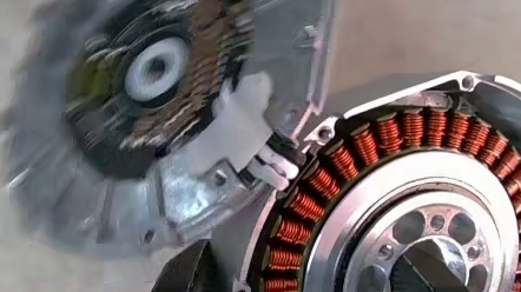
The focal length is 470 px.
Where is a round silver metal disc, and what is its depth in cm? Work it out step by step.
Position in the image: (156, 70)
Endpoints: (128, 94), (185, 44)
Size in pixels = sqrt((185 - 128)**2 + (94 - 44)**2) = 76 px
True size ~ 2.0 cm
Depth = focal length * true size / size in pixels = 470 * 2.0 / 76 = 12.4 cm
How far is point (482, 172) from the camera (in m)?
0.100
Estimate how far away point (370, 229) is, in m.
0.096
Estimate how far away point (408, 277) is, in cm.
8.7
